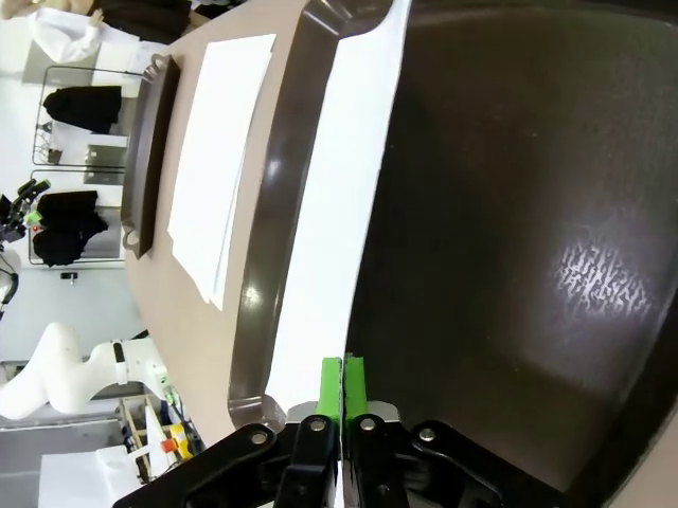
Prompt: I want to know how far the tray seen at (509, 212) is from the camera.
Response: 15.9 cm

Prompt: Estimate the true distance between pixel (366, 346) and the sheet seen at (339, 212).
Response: 8.5 cm

